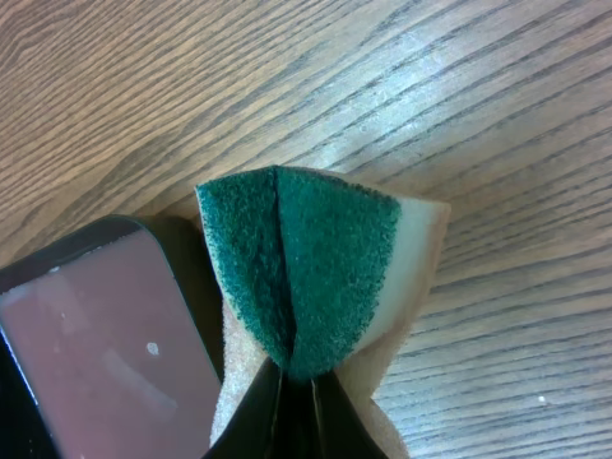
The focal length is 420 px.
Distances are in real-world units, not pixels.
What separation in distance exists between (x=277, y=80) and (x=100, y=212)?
0.426ft

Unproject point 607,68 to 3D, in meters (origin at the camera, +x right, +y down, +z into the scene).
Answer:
(0.114, -0.061, 0.158)

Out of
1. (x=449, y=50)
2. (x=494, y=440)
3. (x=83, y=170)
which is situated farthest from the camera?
(x=83, y=170)

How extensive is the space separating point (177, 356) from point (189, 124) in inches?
5.14

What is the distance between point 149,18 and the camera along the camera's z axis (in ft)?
0.68

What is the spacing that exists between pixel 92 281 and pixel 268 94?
6.02 inches

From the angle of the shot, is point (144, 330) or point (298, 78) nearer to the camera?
point (298, 78)

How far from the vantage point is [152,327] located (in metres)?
0.24

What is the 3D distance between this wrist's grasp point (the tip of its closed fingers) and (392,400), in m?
0.13

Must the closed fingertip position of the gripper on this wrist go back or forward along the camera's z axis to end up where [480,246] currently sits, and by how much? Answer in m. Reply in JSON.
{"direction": "forward", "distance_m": 0.088}

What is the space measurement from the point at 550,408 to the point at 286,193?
17.6 centimetres

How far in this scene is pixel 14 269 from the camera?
0.733ft

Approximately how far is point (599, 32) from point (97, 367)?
30.7 cm

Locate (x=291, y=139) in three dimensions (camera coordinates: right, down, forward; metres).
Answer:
(-0.007, -0.043, 0.197)

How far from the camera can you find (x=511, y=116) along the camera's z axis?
17.0 cm

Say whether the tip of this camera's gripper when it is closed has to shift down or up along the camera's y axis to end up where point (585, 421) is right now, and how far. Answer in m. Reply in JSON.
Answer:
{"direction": "down", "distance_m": 0.050}

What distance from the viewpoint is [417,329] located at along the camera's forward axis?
197 mm

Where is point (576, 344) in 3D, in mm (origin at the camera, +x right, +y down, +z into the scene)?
(116, 49, 179)

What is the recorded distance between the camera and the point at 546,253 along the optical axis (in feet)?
0.58

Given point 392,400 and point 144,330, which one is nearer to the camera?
point 392,400

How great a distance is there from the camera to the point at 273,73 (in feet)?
0.64

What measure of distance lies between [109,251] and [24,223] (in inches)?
2.76

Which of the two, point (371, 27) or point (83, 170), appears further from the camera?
point (83, 170)

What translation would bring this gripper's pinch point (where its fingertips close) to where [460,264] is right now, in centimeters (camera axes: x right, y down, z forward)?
(7.2, -1.9, 9.2)

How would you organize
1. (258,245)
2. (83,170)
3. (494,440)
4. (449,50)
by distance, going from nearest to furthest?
(258,245), (449,50), (494,440), (83,170)

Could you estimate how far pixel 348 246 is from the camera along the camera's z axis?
89mm

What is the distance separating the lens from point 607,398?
0.18 meters
